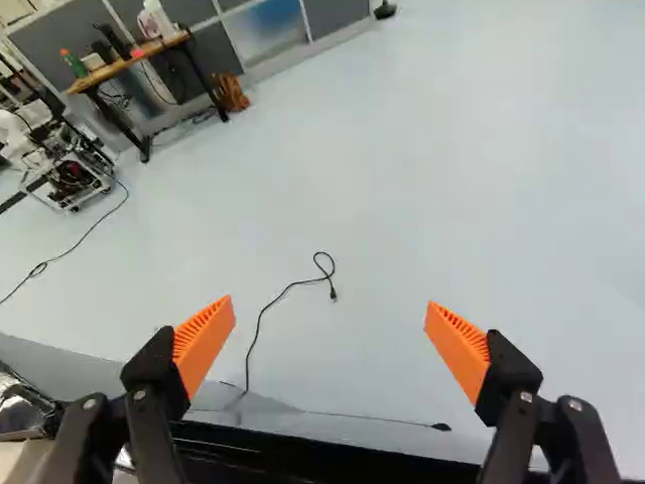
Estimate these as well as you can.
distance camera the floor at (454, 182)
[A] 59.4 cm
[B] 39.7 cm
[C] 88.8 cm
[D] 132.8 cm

D

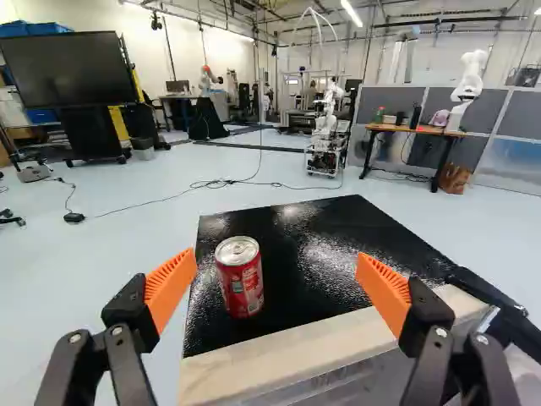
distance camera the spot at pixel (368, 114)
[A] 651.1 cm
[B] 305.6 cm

B

